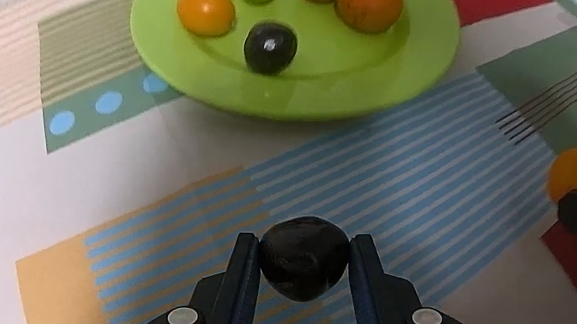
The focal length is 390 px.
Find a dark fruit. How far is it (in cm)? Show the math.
Pixel: (303, 255)
Edges: (279, 223), (329, 287)
Size in the image = √((329 - 279)² + (287 - 223)²) = 81 px
True size ≈ 2.4 cm
Distance = focal length × true size / size in the image = 390 × 2.4 / 81 = 11.6 cm
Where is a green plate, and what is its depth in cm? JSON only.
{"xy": [341, 72], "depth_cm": 21.8}
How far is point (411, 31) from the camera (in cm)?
24.1
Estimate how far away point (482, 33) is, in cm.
26.6
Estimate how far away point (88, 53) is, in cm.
22.6
